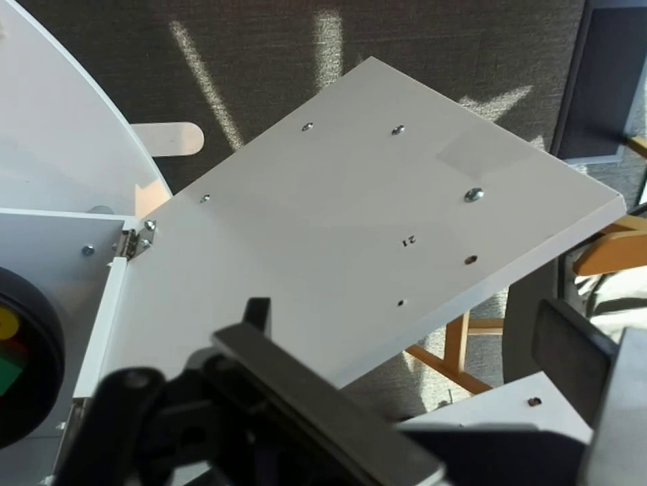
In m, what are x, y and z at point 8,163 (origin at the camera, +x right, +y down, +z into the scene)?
(-0.302, -0.076, 0.467)

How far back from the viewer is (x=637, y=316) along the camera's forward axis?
1344 millimetres

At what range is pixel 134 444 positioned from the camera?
8.2 centimetres

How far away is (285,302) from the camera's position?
235mm

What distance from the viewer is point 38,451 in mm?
464

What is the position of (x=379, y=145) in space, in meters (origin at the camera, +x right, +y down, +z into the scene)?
(0.033, -0.059, 0.300)

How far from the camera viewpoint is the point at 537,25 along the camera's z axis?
1.377 meters

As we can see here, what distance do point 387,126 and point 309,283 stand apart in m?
0.130

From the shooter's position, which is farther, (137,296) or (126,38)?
(126,38)

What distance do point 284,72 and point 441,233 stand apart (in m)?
1.139

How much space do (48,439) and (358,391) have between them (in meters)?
1.629

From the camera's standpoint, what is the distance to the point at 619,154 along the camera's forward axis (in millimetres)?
1679

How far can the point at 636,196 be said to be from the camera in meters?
1.788

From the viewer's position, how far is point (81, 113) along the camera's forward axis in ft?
1.515

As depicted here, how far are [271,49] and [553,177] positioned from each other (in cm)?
113.7

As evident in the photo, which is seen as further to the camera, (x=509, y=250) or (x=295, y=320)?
(x=295, y=320)

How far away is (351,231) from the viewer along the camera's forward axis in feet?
0.819

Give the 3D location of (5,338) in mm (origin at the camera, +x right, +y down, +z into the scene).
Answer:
(-287, 86, 440)

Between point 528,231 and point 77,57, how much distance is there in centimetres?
120.8

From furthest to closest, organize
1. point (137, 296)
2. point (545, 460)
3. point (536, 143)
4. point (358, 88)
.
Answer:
point (536, 143), point (358, 88), point (137, 296), point (545, 460)

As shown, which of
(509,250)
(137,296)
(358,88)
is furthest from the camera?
(358,88)

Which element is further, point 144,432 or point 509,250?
point 509,250

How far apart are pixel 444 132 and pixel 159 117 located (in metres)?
1.096
